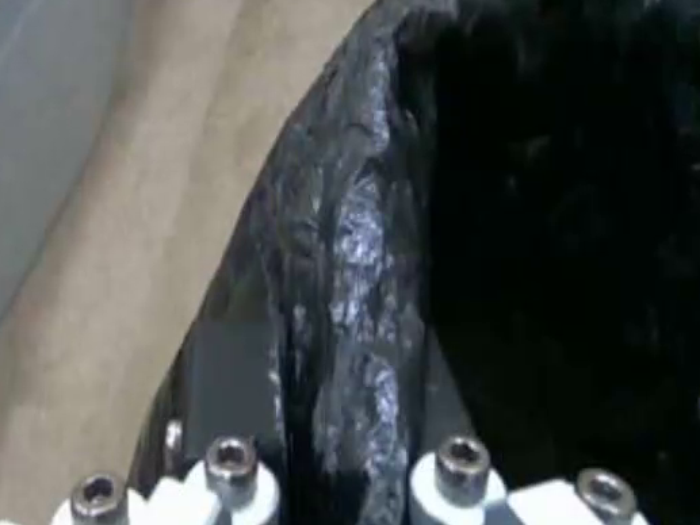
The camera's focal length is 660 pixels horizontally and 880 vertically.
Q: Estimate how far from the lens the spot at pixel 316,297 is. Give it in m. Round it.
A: 0.11m
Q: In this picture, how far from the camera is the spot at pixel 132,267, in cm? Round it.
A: 67cm
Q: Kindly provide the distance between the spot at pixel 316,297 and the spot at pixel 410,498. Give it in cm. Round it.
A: 3cm
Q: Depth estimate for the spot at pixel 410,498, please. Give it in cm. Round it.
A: 9cm
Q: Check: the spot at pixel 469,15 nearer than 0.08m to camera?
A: nope
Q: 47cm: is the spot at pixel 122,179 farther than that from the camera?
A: yep
